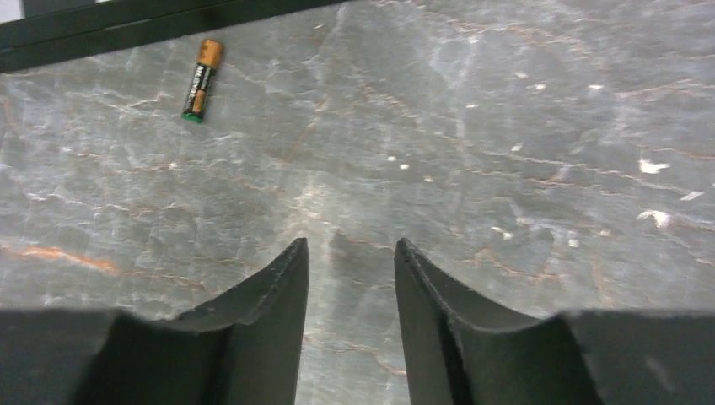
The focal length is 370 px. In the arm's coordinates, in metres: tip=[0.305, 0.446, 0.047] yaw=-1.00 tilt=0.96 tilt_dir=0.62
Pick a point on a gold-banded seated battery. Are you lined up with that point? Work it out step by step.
Gold-banded seated battery: at (209, 55)
Going straight down, the gripper lands at: (357, 241)
Gap right in the picture ≈ -0.077 m
Gap up in the picture ≈ 0.097 m
Picture right, in the arm's axes = (cos(yaw), sin(yaw)) = (cos(-1.00), sin(-1.00)) = (0.540, -0.841)
Picture up, in the arm's axes = (-sin(yaw), cos(yaw)) = (0.841, 0.540)
Move = gap right * picture right + gap up * picture up = -0.077 * (0.540, -0.841) + 0.097 * (0.841, 0.540) = (0.040, 0.117) m
Goal = tip + move = (0.305, 0.446) + (0.040, 0.117) = (0.345, 0.563) m
Length of the move = sqrt(0.040^2 + 0.117^2) = 0.124 m
Lined up (within 0.02 m)? 0.124 >= 0.02, so no
